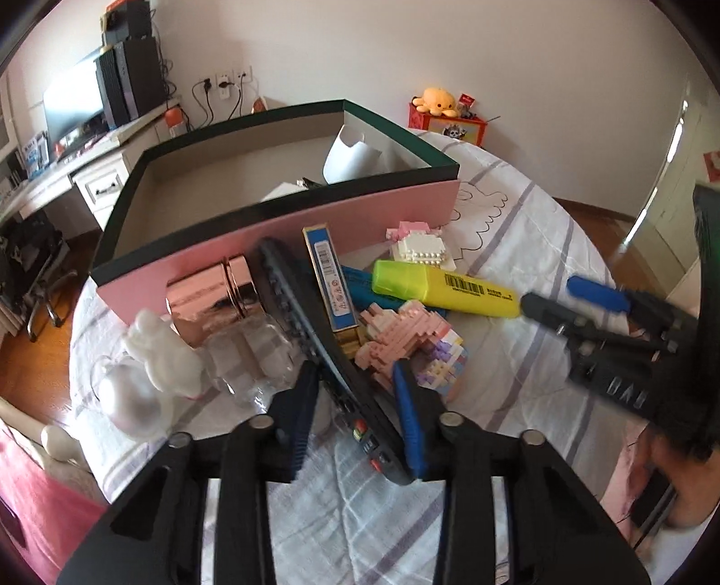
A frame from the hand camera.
Query: What depth does the camera see the box at 287,229 at, in cm? Leave out the unit.
Result: 16.7
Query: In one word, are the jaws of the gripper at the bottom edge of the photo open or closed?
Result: Open
Query: Straight-line distance, the spot at 169,113 to the box at 287,229, in cm? Leave out the unit.
Result: 109.2
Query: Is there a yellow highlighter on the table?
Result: Yes, there is one.
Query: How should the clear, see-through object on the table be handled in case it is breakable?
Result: Grip it gently and set it down softly so it doesn't crack.
